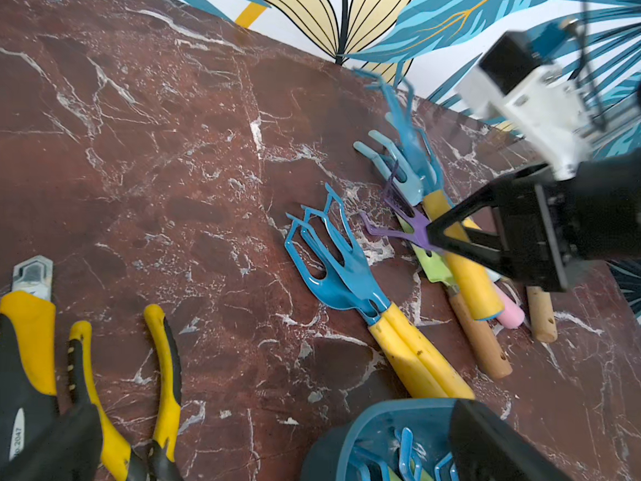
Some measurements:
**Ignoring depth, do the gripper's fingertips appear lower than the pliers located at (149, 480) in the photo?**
No

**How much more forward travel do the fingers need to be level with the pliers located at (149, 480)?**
Approximately 5.4 cm

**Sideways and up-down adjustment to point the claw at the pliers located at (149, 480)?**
Left by 6.8 cm / down by 12.6 cm

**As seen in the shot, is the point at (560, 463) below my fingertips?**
Yes

